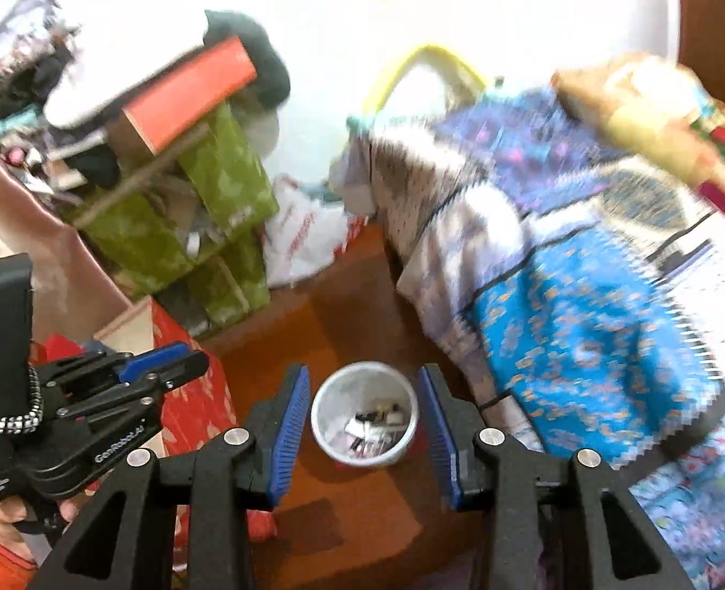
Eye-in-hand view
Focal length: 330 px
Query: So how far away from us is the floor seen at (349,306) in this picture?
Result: 36.7 inches
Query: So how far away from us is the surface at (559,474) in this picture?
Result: 2.5 inches
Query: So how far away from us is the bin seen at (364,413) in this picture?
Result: 27.5 inches
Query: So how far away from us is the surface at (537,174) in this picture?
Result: 15.0 inches
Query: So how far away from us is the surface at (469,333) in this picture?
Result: 15.4 inches
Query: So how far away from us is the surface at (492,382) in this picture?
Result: 14.3 inches
